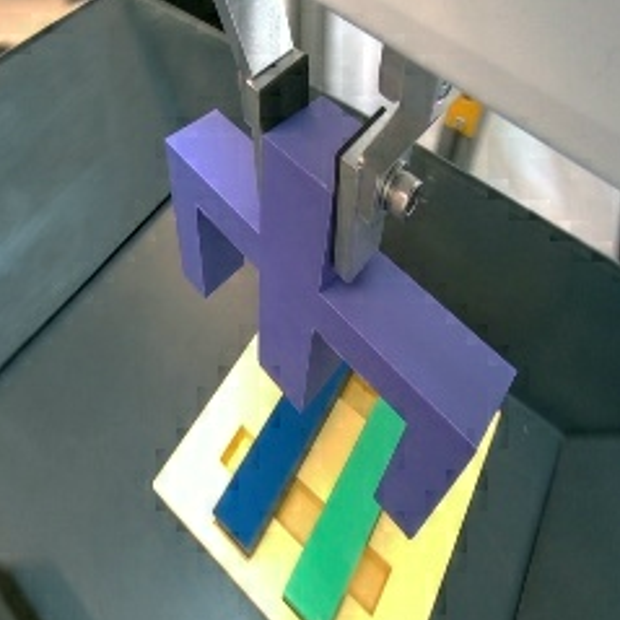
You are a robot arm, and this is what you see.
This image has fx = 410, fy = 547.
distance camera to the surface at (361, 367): 147 mm
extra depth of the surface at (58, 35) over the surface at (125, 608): 139 mm
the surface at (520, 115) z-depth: 69 mm
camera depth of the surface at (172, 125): 570 mm
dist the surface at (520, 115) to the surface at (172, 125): 580 mm
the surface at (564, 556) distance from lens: 364 mm
